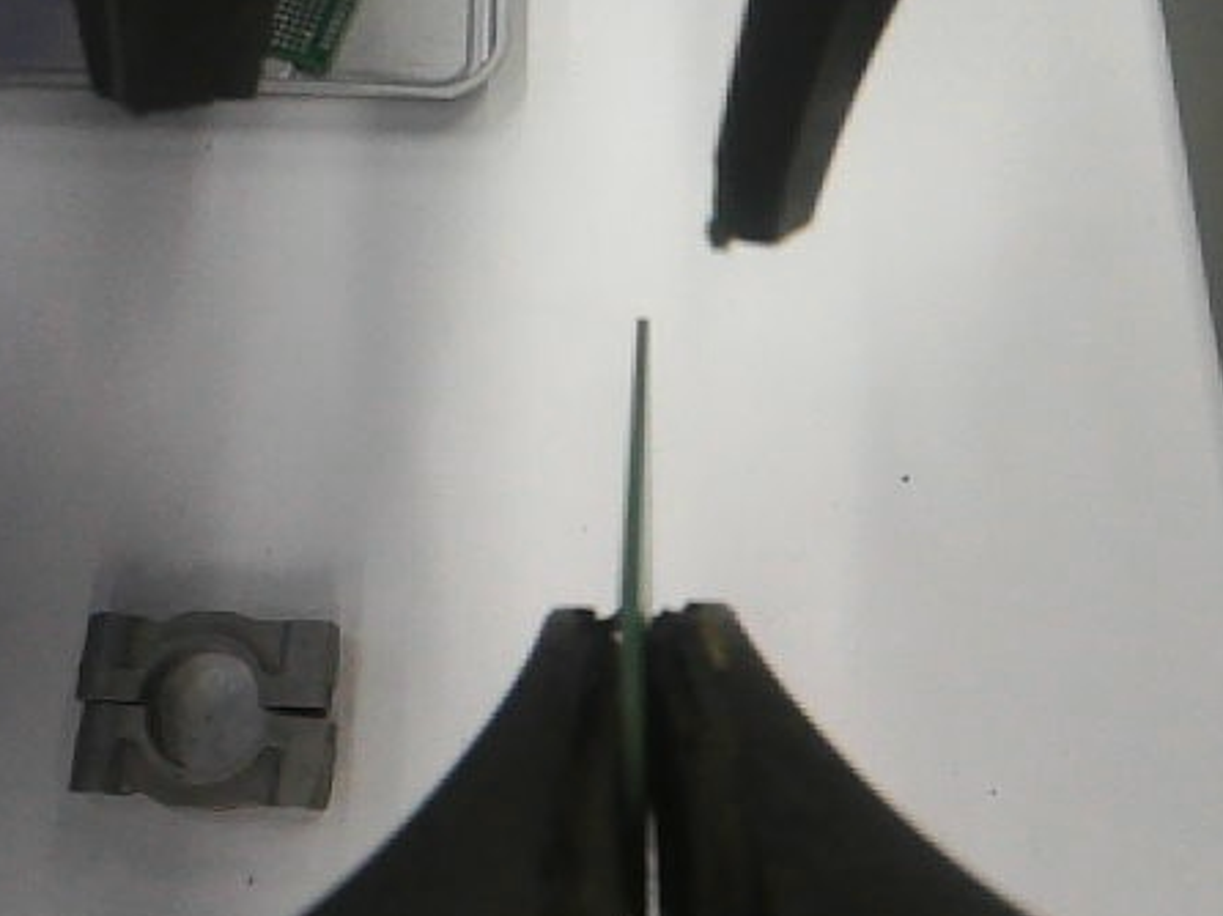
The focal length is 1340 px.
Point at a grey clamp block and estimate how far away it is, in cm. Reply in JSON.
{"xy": [207, 706], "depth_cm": 29.1}
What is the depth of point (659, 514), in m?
0.314
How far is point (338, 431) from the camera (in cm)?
31.5
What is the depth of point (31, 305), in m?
0.319
